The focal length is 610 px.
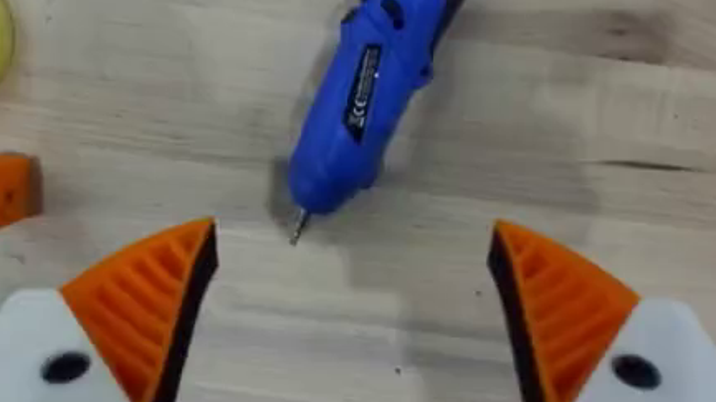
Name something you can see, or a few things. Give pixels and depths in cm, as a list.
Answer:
- blue screwdriver (379, 57): 31.2 cm

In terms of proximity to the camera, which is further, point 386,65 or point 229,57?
point 229,57

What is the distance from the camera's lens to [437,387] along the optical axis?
15.17 inches

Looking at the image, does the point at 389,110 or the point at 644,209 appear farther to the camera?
the point at 644,209

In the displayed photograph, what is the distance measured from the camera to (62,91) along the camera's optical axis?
1.173ft

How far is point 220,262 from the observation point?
36.9cm

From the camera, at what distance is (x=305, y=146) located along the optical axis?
12.77 inches

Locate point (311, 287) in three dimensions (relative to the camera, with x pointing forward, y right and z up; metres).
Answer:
(0.376, -0.029, -0.053)

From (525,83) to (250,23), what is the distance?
164 millimetres

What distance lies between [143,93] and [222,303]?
0.451 ft

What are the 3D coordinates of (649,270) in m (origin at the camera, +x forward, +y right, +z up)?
(0.376, 0.177, -0.042)

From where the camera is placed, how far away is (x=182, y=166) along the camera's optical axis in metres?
0.363

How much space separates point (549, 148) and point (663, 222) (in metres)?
0.084

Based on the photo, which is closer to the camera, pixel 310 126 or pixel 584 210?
pixel 310 126

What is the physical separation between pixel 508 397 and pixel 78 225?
29.0 centimetres

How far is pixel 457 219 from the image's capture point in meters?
0.370

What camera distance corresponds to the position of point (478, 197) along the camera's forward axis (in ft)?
1.205

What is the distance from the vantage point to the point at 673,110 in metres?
0.360
